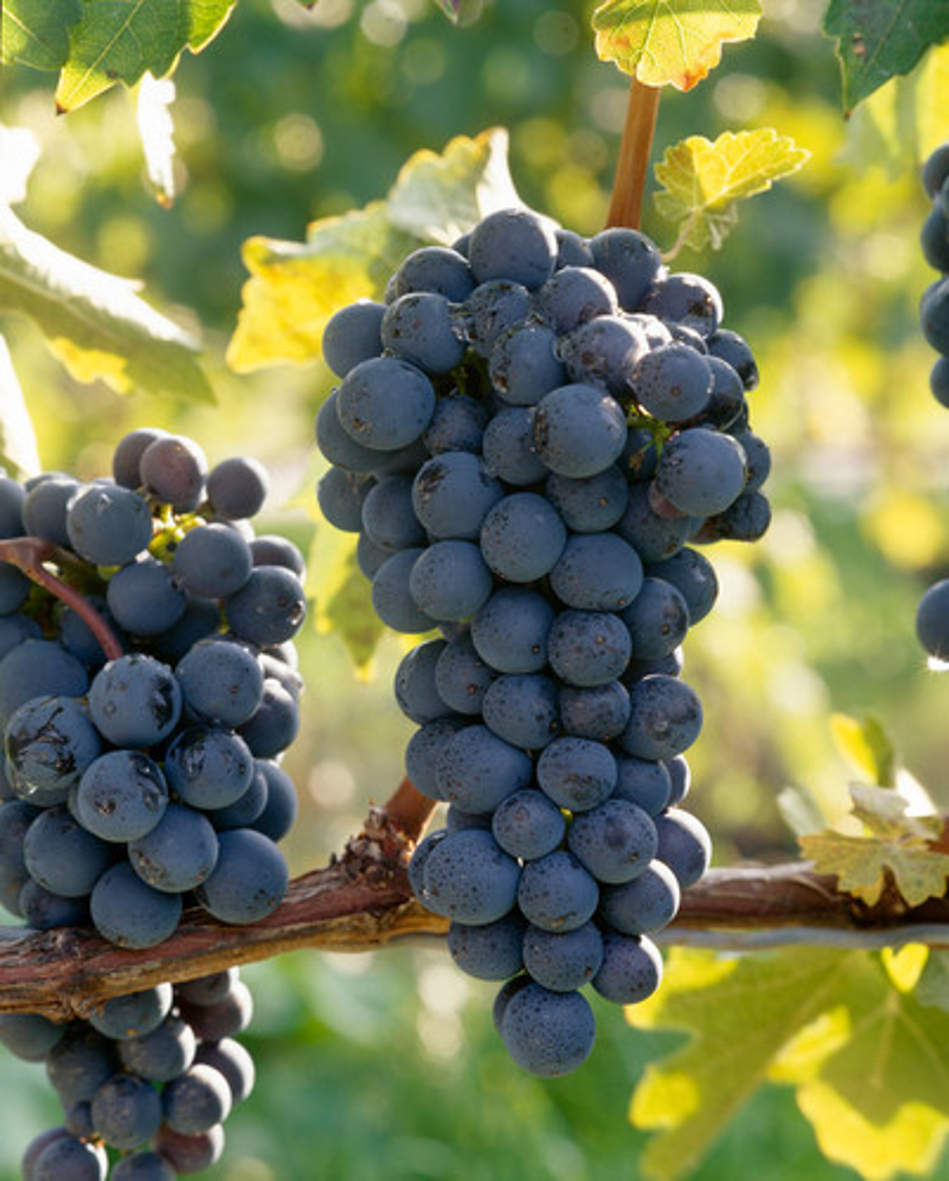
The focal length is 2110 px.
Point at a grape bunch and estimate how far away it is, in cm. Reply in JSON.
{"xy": [545, 585], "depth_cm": 35.2}
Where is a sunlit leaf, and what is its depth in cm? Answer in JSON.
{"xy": [363, 249], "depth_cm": 46.3}
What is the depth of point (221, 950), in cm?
37.7
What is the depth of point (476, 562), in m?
0.343
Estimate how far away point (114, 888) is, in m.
0.366
